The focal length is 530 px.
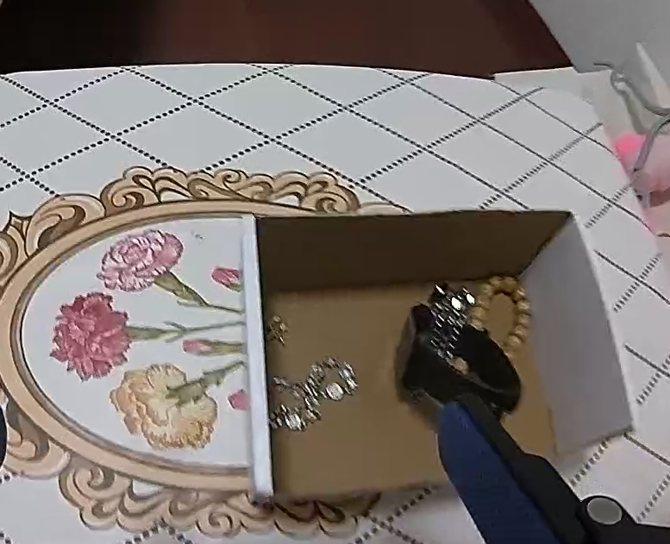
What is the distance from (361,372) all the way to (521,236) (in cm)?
11.4

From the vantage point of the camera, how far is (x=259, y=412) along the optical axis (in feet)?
0.620

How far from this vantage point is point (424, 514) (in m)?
0.251

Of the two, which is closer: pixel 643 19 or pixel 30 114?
pixel 30 114

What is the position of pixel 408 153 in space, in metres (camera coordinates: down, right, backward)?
(-0.080, 0.052, -0.358)

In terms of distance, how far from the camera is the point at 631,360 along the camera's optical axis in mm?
317

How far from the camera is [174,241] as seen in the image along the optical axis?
0.961 ft

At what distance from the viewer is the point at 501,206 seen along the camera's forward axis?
0.352 meters

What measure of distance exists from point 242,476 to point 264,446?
0.237 feet

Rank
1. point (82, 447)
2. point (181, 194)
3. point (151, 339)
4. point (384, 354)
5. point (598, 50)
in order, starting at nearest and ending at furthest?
point (82, 447)
point (151, 339)
point (384, 354)
point (181, 194)
point (598, 50)

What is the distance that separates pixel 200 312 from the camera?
27.7cm

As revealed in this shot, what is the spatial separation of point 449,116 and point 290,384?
0.777 ft

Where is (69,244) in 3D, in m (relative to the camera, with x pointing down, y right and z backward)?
(-0.015, -0.153, -0.279)

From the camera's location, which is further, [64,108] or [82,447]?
[64,108]

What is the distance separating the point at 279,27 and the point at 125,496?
1.070 metres

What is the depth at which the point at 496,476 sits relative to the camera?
93 millimetres

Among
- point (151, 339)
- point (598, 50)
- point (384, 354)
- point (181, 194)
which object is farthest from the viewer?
point (598, 50)

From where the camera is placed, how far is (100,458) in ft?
0.756

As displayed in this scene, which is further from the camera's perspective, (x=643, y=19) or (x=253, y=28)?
(x=253, y=28)

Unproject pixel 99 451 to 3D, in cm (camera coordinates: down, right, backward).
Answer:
(9.1, -11.2, -23.2)

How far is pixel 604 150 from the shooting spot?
16.04 inches

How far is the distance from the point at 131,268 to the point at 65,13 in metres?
1.053

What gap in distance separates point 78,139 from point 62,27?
0.906 metres
